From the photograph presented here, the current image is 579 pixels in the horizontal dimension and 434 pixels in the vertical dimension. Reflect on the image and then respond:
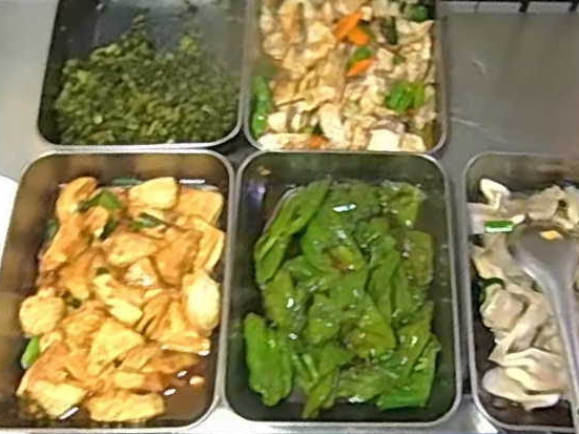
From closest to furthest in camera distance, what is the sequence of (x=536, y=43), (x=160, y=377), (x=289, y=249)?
(x=160, y=377) → (x=289, y=249) → (x=536, y=43)

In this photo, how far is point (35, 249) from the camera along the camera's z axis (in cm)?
66.0

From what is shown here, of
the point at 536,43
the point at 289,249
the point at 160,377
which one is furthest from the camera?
the point at 536,43

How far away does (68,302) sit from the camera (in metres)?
0.642

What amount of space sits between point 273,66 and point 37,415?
1.293ft

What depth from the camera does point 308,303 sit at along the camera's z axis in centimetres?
64.4

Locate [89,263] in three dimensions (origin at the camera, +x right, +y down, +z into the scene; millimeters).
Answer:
(-182, 43, 657)

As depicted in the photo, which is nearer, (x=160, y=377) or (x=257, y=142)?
(x=160, y=377)

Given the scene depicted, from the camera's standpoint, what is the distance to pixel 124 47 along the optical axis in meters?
0.756

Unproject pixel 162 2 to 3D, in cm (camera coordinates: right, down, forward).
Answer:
(-14.0, -23.9, 79.5)

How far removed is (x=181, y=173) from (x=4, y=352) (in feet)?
0.734

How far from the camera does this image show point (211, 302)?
0.625 meters

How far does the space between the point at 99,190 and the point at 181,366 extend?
191 mm

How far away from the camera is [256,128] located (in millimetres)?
684

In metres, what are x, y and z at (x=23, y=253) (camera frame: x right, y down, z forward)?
(-0.237, 0.033, 0.647)

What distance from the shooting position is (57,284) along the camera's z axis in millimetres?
652

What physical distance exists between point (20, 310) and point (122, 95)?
23.3 cm

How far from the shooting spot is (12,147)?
0.697m

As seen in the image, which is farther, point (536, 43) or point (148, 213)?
point (536, 43)

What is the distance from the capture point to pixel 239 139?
2.252 ft

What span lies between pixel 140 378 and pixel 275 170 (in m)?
0.226

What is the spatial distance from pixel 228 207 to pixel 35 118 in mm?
225

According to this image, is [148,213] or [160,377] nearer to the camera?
[160,377]
